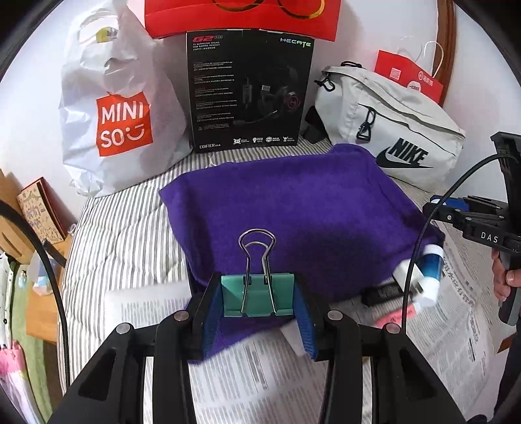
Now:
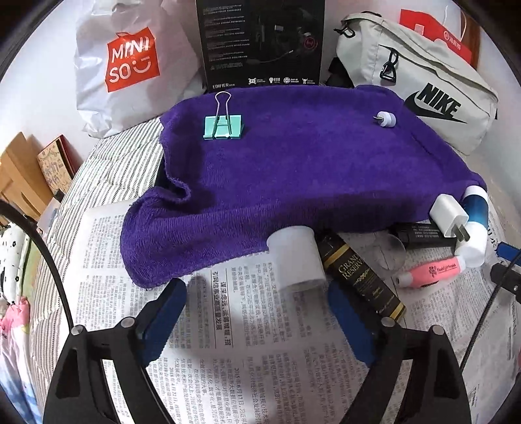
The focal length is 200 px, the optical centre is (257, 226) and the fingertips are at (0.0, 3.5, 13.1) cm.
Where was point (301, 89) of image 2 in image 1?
[286, 160]
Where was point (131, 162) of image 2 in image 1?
[137, 237]
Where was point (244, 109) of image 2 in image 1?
[237, 186]
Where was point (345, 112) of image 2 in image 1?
[324, 177]
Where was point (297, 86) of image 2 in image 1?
[282, 153]
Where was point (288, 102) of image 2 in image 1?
[275, 173]
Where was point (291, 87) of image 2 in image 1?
[278, 158]
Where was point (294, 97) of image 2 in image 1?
[280, 168]
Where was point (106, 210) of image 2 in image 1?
[131, 296]
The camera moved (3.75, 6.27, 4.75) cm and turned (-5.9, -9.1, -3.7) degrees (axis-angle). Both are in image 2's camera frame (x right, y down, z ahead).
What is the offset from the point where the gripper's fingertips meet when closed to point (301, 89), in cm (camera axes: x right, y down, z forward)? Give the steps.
In image 1: (286, 160)
Lens distortion: too large to triangulate
Depth by eye ~ 22.1 cm
Right of the camera ~ 6.0 cm
Down from the camera ~ -18.6 cm
From the fingertips = (right, down, depth) - fingertips = (6.0, -18.6, 22.1) - (0.0, 3.5, 13.1) = (6.0, -22.1, 9.0) cm
Between the fingers? no
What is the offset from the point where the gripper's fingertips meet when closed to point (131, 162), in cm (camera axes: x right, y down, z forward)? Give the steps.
In image 1: (137, 237)
Lens distortion: too large to triangulate
Depth by eye ~ 20.6 cm
Right of the camera ~ -15.8 cm
Down from the camera ~ -8.1 cm
From the fingertips = (right, down, depth) - fingertips = (-15.8, -8.1, 20.6) - (0.0, 3.5, 13.1) = (-15.8, -11.6, 7.5) cm
Between the fingers? no
